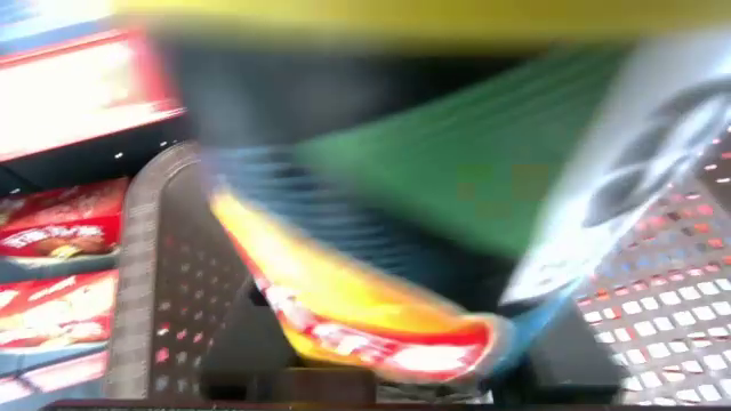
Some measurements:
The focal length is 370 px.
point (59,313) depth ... 403 millimetres.
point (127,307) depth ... 158 millimetres.
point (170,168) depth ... 194 millimetres.
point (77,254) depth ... 530 millimetres.
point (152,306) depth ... 159 millimetres.
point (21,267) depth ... 509 millimetres.
